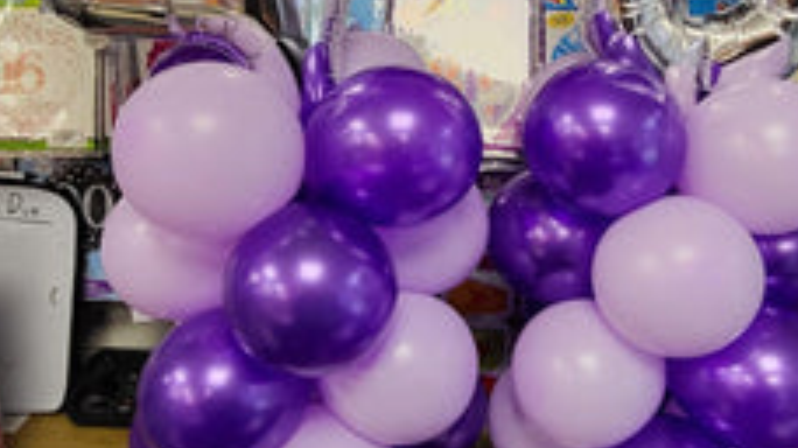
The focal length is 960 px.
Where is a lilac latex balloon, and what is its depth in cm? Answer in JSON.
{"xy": [208, 148], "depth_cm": 61.9}
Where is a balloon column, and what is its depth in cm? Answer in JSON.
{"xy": [687, 187], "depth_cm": 72.2}
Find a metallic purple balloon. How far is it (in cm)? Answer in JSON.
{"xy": [768, 386], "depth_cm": 67.9}
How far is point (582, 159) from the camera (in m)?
0.668
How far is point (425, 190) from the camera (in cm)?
64.8
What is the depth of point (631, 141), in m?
0.660
